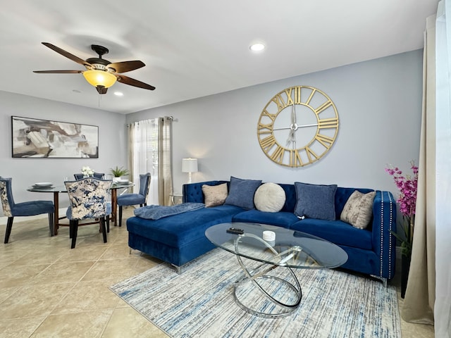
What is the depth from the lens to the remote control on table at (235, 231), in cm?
224.9
